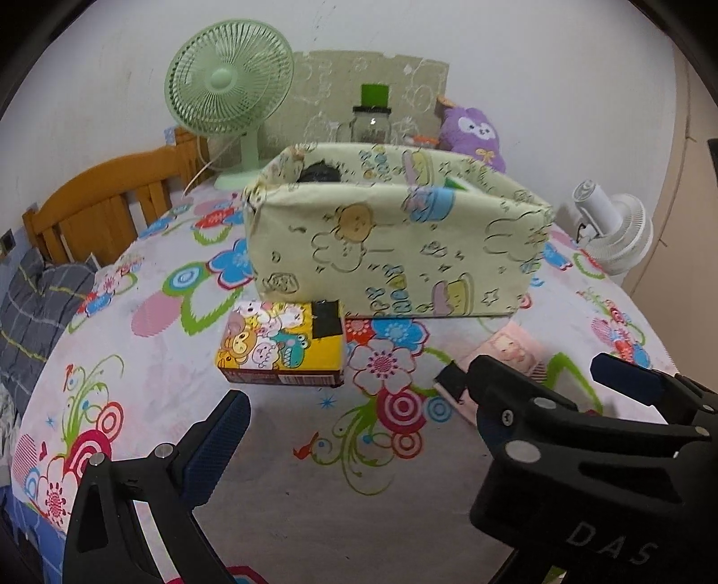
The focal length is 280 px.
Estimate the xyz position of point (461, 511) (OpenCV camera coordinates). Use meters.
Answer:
(0.049, 0.097, 0.104)

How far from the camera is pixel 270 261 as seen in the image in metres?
0.149

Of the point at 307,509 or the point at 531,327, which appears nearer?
the point at 307,509

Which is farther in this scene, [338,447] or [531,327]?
[531,327]

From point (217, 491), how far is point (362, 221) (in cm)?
16.0

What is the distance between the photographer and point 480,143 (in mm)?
447

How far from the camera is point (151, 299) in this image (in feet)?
0.674

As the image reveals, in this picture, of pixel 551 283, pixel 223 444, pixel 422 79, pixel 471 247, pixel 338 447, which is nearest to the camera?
pixel 223 444

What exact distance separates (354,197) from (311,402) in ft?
0.366

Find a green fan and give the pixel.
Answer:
[229, 81]

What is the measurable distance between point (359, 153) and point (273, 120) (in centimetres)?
42.1

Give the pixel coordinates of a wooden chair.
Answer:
(103, 197)

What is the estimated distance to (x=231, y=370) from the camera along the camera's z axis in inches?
5.54

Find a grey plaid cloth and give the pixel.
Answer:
(32, 309)

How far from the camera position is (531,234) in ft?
0.486

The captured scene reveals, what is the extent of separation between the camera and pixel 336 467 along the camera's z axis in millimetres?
122

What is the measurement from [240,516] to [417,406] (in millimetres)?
113

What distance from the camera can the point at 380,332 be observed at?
190 mm

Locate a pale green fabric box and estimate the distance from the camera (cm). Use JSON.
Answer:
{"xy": [395, 251], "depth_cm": 15.5}

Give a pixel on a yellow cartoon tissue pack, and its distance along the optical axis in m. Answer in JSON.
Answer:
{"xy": [282, 348], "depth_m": 0.146}

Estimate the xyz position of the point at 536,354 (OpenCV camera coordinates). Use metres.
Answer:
(0.131, 0.031, 0.177)

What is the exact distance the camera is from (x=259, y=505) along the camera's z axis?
10.3cm
